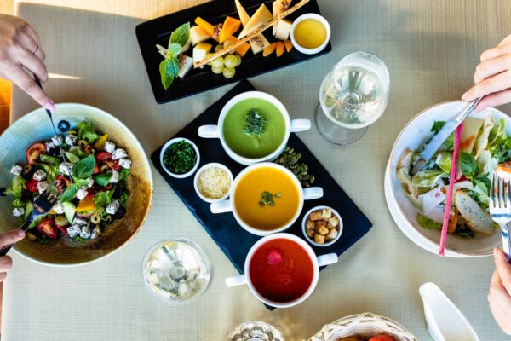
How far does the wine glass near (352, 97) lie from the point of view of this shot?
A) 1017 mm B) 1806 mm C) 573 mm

A

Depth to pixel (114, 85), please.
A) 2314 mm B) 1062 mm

B

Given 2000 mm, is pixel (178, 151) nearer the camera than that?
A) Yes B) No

A

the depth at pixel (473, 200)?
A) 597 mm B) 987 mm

B

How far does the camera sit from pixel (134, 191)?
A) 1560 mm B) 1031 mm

B

